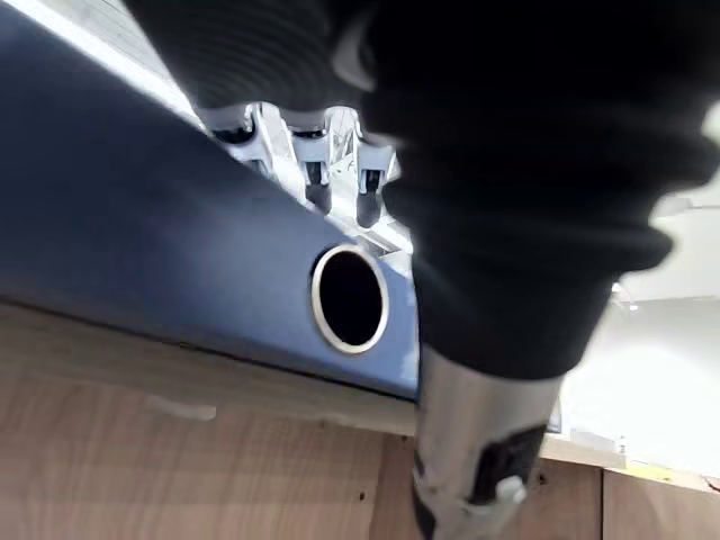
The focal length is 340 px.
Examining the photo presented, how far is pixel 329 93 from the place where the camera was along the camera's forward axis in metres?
0.053

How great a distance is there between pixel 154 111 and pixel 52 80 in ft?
0.039

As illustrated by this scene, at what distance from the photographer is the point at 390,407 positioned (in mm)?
100

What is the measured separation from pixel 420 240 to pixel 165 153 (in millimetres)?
42

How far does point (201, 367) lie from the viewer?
0.069 metres

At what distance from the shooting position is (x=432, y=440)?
72mm

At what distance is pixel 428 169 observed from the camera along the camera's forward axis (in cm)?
4.8

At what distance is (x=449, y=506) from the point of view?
7.5 centimetres

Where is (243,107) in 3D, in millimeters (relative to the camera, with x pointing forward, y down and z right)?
(68, -34, -25)

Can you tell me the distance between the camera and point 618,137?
0.042 metres

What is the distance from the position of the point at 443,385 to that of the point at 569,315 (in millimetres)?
26

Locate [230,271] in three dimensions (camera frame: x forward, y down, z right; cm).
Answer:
(6.1, -0.1, -2.5)

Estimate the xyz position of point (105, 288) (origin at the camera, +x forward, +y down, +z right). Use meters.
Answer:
(0.051, 0.001, -0.039)

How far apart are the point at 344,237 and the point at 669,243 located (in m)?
0.068

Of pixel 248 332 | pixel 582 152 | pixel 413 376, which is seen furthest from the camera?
pixel 413 376

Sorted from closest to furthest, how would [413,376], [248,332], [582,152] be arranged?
[582,152] < [248,332] < [413,376]

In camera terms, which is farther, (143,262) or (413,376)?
(413,376)

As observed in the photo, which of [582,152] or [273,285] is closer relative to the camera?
[582,152]

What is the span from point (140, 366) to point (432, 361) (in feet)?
0.179

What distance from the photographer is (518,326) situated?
5.6 centimetres

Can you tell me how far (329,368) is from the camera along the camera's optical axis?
3.13 inches

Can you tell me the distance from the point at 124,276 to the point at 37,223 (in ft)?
0.040

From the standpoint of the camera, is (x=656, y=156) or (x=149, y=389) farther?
(x=149, y=389)
